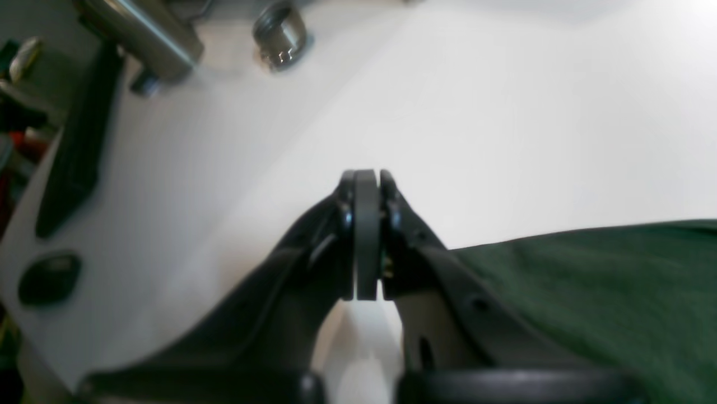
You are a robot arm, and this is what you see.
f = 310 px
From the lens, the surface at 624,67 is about 18.0 cm away.
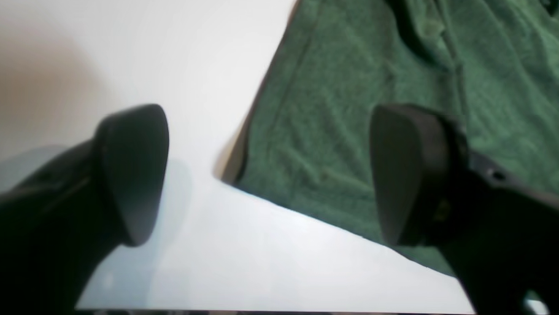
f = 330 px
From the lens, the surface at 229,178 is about 20.3 cm away.
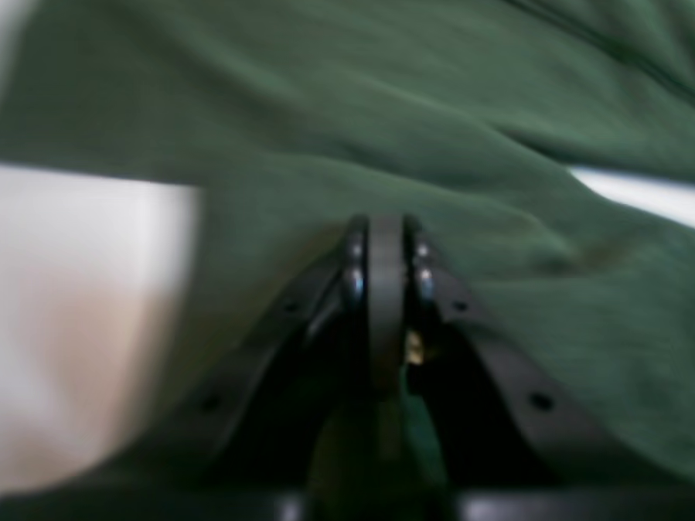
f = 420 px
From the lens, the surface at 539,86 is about 17.9 cm away.
